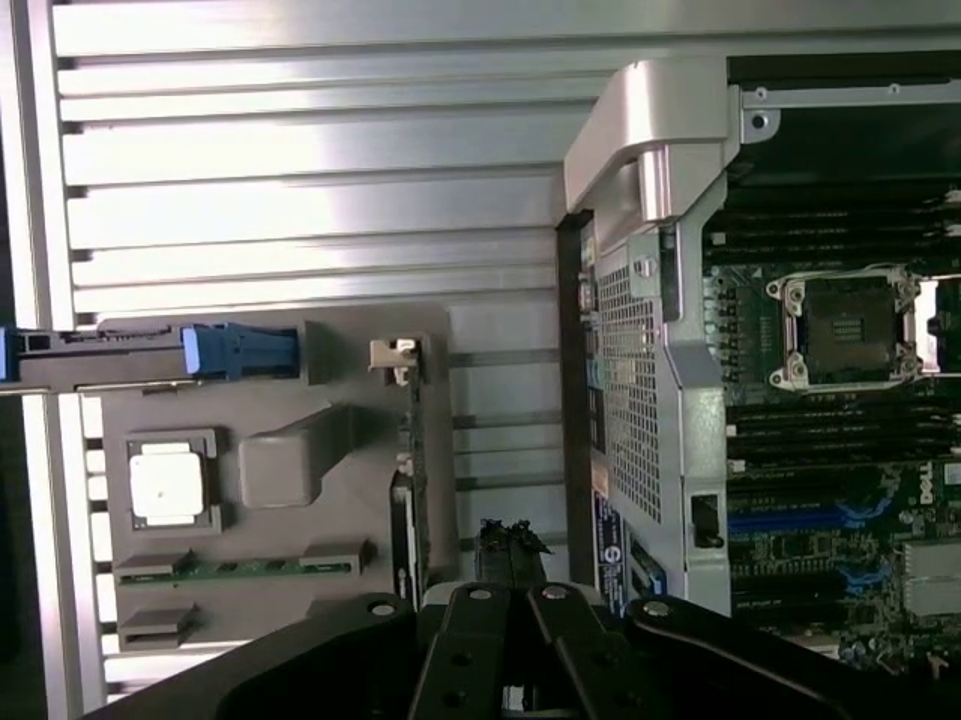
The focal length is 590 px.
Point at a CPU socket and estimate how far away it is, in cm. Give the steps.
Pixel: (849, 318)
Edge pixels: (784, 332), (913, 328)
Apparent size = sqrt((913 - 784)**2 + (332 - 328)**2) = 129 px
Physical size ~ 8.1 cm
Depth = focal length * physical size / apparent size = 590 * 8.1 / 129 = 37.0 cm
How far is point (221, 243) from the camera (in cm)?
37.4
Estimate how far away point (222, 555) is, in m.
0.371
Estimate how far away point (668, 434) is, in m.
0.226
